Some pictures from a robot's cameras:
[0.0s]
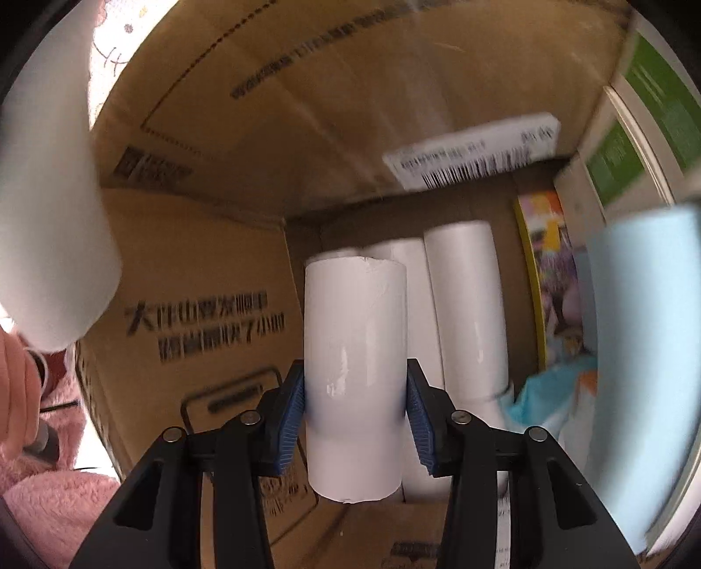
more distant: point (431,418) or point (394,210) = point (394,210)
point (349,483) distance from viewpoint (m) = 0.090
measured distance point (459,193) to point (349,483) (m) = 0.147
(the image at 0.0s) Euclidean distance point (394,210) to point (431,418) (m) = 0.115
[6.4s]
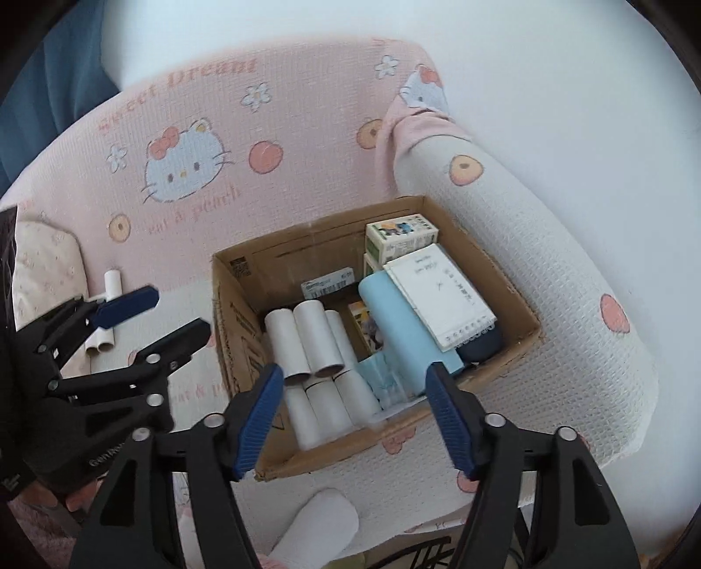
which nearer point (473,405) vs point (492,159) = point (473,405)
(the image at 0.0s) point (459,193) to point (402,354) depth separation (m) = 0.024
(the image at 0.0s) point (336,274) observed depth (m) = 0.099
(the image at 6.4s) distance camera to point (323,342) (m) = 0.320
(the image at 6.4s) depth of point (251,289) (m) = 0.327
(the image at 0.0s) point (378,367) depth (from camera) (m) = 0.095
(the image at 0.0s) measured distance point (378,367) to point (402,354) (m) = 0.013
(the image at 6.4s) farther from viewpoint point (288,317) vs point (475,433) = point (288,317)
